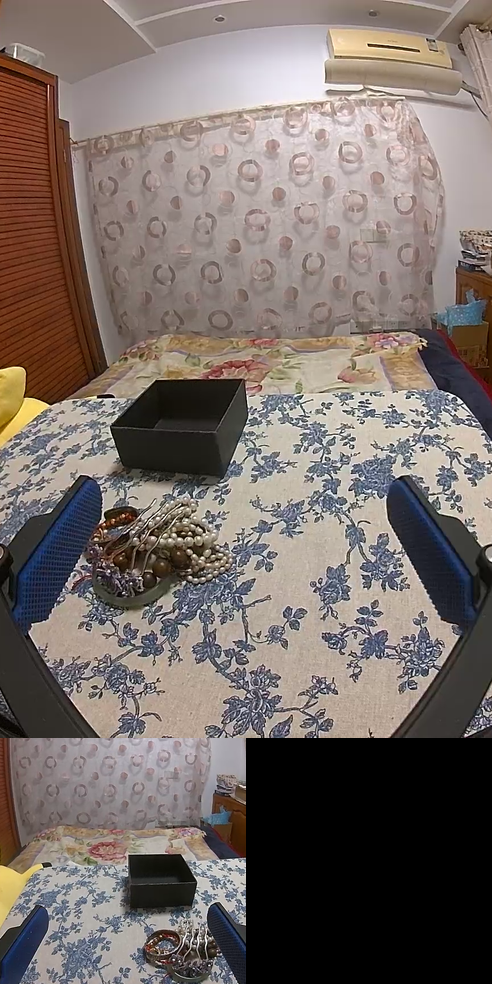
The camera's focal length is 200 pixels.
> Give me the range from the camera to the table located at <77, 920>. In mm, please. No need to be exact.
348 mm.
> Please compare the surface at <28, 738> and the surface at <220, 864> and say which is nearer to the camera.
The surface at <220, 864>.
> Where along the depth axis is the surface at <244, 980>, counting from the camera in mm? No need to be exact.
60 mm.
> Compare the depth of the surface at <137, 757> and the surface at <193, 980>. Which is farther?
The surface at <137, 757>.
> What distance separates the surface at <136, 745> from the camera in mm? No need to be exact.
1886 mm.
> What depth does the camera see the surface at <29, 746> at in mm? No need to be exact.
1748 mm.
